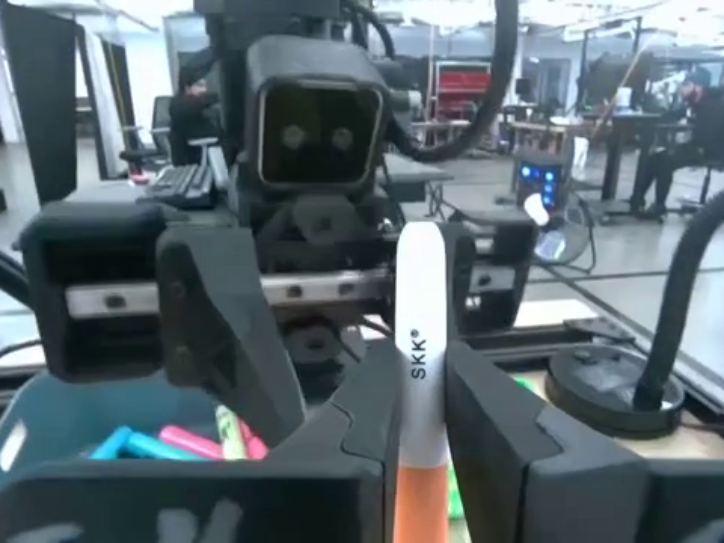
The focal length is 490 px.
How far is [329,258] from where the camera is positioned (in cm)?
18.2

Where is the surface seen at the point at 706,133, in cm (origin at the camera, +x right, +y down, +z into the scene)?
(304.6, -122.0, 420.4)

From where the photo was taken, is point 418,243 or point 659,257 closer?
point 418,243

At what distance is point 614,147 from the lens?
13.927ft

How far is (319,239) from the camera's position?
181 millimetres

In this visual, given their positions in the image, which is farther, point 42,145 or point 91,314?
point 42,145

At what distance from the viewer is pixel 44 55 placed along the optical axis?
10.172 ft

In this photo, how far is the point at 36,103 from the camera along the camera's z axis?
309.3 centimetres

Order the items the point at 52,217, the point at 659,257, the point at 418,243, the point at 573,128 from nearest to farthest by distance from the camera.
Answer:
the point at 418,243 → the point at 52,217 → the point at 659,257 → the point at 573,128

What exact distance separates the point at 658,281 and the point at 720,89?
7.852 ft

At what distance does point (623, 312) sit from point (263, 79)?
293.4cm

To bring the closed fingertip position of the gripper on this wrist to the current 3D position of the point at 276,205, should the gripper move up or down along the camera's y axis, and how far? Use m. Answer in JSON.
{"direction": "up", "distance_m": 0.043}

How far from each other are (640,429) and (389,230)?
1.233ft

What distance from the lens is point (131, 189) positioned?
113.9 centimetres

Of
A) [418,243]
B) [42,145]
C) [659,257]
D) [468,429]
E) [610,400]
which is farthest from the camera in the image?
[659,257]

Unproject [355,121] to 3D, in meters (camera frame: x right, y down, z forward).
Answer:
(-0.002, -0.053, 0.174)

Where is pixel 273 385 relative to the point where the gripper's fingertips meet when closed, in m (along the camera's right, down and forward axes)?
(-0.035, 0.009, 0.012)

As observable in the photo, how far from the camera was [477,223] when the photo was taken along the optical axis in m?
0.201

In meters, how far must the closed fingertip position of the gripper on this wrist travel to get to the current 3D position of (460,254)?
0.095

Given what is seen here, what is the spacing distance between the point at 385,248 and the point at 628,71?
508.3 centimetres

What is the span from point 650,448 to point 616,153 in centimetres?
448.1

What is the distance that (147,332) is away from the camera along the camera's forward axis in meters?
0.175

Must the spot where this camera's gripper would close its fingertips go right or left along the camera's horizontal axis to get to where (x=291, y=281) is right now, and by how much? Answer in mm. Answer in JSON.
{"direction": "left", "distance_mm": 38}

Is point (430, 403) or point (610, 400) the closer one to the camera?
point (430, 403)

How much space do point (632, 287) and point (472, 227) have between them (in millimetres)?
3256

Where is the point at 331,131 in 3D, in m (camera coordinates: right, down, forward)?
(-0.011, -0.049, 0.174)

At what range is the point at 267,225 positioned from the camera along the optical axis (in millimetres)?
181
